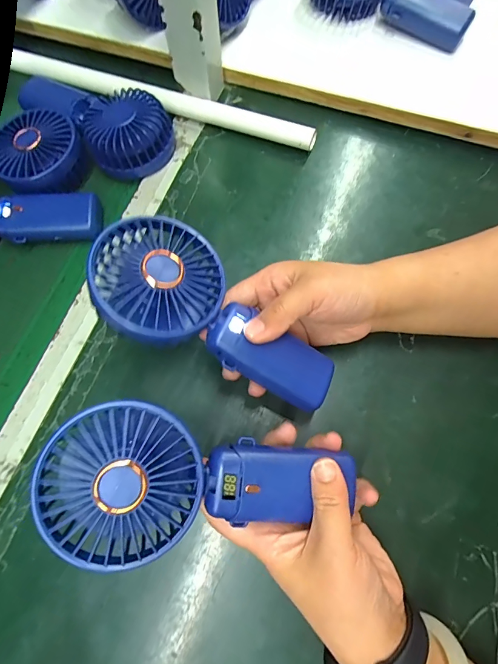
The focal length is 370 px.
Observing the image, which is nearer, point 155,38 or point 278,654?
point 278,654

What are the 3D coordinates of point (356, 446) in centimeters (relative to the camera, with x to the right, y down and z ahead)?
(8.7, 9.2, 30.0)

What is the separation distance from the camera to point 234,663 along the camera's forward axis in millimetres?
253

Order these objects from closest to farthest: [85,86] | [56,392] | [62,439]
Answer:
[62,439] < [56,392] < [85,86]

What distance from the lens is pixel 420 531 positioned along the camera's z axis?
0.280m

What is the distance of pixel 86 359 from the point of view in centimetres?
31.6

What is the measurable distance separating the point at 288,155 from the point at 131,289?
0.248 m

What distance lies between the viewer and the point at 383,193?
0.371 metres

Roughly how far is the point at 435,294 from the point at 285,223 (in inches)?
6.02

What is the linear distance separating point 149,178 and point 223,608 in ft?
1.261

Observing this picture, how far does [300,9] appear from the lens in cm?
43.3

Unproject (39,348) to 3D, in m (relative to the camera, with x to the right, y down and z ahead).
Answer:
(-0.191, 0.015, 0.337)

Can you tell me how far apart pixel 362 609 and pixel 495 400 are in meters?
0.206

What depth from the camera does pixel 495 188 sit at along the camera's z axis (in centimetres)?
37.8

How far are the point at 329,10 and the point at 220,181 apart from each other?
234 mm

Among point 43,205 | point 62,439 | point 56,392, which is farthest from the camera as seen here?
point 43,205

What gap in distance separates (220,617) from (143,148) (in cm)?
39.8

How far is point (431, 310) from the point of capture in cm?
27.9

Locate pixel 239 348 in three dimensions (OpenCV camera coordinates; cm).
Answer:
(-0.6, 1.1, 25.5)

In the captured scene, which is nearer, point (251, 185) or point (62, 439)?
point (62, 439)

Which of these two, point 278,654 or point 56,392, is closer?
point 278,654

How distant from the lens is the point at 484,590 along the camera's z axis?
268mm

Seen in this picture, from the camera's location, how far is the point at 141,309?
0.747ft
